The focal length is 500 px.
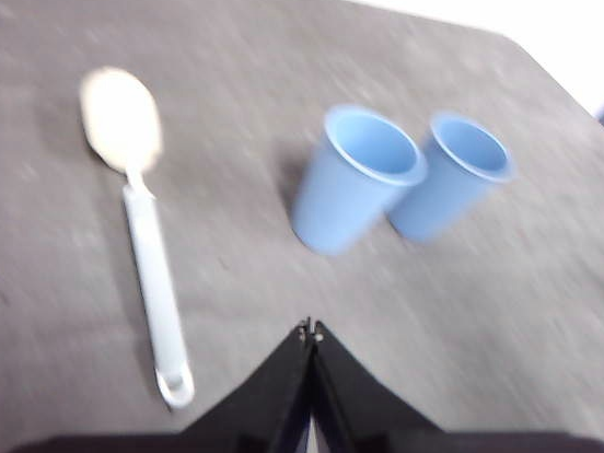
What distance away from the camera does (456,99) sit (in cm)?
77.6

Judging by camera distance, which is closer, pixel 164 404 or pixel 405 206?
pixel 164 404

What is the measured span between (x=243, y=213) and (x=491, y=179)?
217mm

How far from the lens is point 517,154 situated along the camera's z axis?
2.388 feet

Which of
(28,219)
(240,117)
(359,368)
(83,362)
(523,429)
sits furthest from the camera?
(240,117)

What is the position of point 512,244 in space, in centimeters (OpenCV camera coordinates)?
(24.2, 2.1, 56.9)

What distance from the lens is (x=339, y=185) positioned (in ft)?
1.231

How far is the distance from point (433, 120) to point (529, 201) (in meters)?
0.168

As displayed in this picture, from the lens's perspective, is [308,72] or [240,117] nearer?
[240,117]

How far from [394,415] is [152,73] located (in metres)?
0.500

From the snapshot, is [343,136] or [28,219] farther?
[343,136]

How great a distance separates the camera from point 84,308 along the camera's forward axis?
0.321 m

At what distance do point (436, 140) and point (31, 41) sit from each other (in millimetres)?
386

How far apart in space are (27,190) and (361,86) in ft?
1.475

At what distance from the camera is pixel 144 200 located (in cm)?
37.4

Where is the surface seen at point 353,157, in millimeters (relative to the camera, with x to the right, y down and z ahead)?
(46, -61, 438)

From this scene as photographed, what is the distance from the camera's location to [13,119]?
404 millimetres

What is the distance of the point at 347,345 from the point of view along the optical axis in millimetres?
383

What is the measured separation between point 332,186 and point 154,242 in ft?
0.449

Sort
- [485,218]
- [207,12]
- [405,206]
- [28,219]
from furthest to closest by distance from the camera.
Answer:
[207,12]
[485,218]
[405,206]
[28,219]

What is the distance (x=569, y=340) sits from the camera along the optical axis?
0.492 metres

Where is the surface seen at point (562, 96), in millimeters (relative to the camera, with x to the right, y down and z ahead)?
(514, -255, 981)

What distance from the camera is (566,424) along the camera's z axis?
41.7cm
